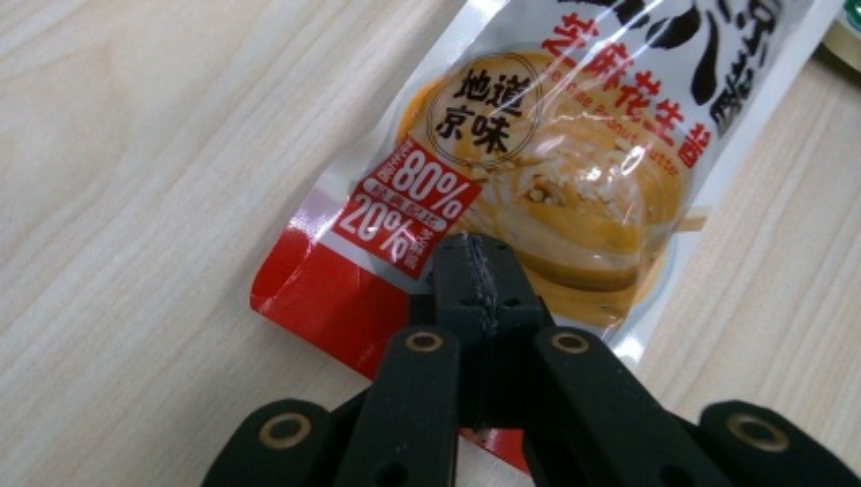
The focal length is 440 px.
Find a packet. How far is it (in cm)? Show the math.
Pixel: (551, 136)
Opposite edges: (417, 71), (672, 238)
Size in the image = sqrt((672 - 417)^2 + (238 - 71)^2) = 305 px
True size: about 8.1 cm
Distance from the camera = focal length * true size / size in the image = 440 * 8.1 / 305 = 11.7 cm
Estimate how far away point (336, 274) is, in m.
0.11
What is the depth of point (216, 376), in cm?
10.3
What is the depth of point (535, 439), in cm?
7.2
